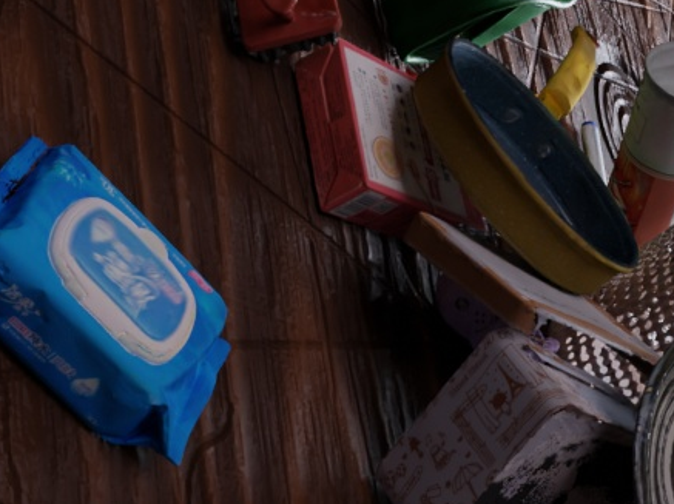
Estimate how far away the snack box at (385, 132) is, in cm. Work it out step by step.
Endpoints: (295, 62), (484, 226)
Actual size: about 16.9 cm
Apparent size = sqrt((484 - 295)^2 + (226 - 62)^2) = 250 px
Focal length: about 1420 px
Depth = focal length * actual size / apparent size = 1420 * 16.9 / 250 = 96.0 cm
